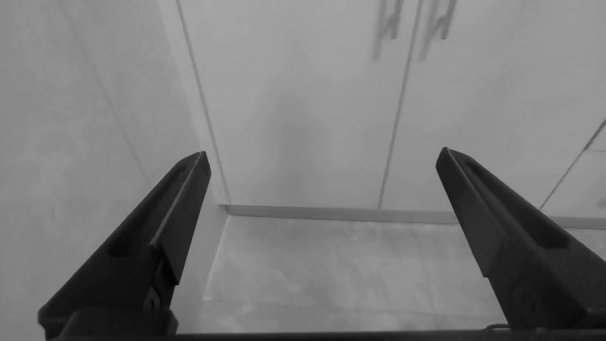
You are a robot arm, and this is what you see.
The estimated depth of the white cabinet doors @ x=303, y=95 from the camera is 62.1 centimeters.
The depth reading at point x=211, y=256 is 82.3 centimeters.
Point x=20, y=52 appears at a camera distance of 29.8 centimeters.
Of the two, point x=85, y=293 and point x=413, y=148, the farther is point x=413, y=148.
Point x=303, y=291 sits 78.9 centimeters from the camera.
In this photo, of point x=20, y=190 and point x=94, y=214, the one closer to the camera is point x=20, y=190.
